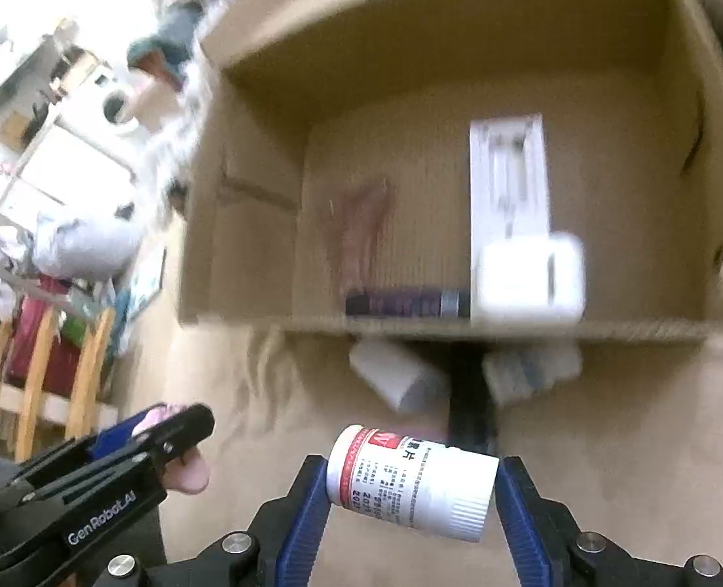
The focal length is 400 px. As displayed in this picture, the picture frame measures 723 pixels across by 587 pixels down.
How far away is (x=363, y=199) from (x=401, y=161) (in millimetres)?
37

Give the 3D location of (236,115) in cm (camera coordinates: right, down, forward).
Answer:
(-9.1, -12.9, 25.9)

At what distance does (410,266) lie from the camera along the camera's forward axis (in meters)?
0.253

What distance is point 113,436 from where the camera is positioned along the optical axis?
0.619 ft

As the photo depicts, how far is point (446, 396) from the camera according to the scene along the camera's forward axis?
0.208 metres

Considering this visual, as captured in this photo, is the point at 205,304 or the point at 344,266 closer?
the point at 205,304

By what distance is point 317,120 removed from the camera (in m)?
0.316

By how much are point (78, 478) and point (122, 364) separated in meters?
1.577

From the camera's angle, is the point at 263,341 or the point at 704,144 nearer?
the point at 704,144

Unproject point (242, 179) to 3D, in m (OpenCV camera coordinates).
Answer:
(-0.084, -0.081, 0.267)

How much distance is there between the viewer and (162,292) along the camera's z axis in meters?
1.438

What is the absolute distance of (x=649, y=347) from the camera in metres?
0.163

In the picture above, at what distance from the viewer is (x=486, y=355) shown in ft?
0.628

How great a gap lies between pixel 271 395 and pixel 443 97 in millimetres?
242

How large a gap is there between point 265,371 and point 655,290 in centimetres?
25.8

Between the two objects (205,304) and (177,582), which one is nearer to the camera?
(177,582)

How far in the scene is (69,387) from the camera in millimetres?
1388

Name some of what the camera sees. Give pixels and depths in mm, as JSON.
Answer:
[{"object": "white pill bottle", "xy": [411, 484], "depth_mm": 101}]
